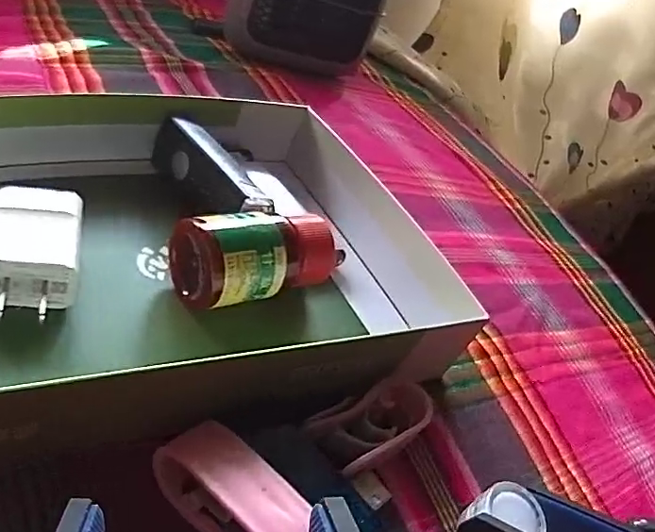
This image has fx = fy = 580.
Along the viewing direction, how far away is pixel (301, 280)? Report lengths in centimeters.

Close to 21.2 cm.

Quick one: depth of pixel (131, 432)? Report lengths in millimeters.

Maybe 144 mm.

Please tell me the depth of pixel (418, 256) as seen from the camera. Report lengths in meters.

It's roughly 0.238 m from the lens.

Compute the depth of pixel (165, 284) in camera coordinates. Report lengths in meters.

Approximately 0.202 m.

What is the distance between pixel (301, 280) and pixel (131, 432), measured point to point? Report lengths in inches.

Best guess: 3.5 in.

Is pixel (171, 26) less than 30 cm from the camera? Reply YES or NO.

NO.

